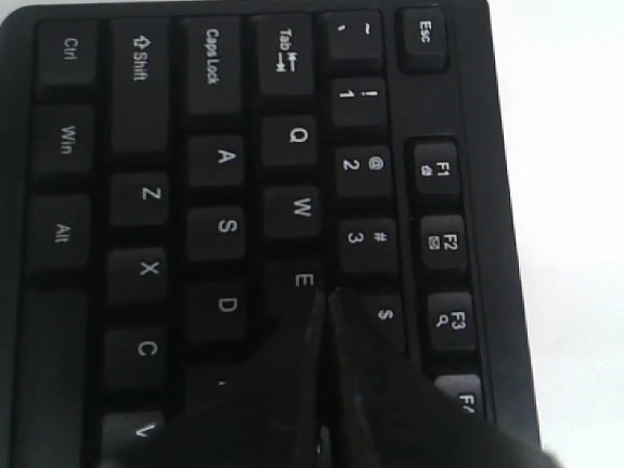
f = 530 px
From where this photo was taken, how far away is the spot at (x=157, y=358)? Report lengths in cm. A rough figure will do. approx. 13 centimeters
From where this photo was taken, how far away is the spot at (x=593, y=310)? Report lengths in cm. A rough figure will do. approx. 15 centimeters
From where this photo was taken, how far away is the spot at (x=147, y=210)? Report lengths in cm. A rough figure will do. approx. 14 centimeters
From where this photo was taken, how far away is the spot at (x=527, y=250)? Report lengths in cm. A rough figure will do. approx. 15 centimeters
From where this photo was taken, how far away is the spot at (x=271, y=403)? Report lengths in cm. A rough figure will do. approx. 7 centimeters
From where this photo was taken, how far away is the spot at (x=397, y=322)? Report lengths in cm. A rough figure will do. approx. 13 centimeters
